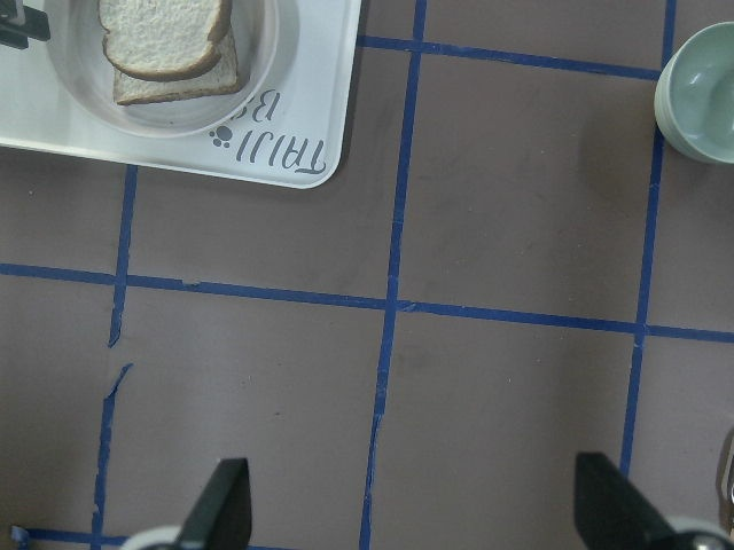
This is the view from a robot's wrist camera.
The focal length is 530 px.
Question: Check whether the distance from the camera to point 716,54 exceeds 200 millimeters.
Answer: Yes

Question: In this picture, how far from the camera is point 44,521?
Answer: 478 millimeters

Question: How far is point 255,441 from me, looking through this camera?
Answer: 487 millimeters

Question: the depth at point 423,411?
Answer: 495 millimeters

Question: how far is it point 44,521 to point 578,213
Answer: 564 millimeters

Question: From this vantage point, how far off is point 458,156?
Answer: 493 millimeters

Question: What is the distance between the camera and point 578,213?
Answer: 499 millimeters

Question: Is point 646,429 more distant from the camera than 1100 millimeters?
Answer: No

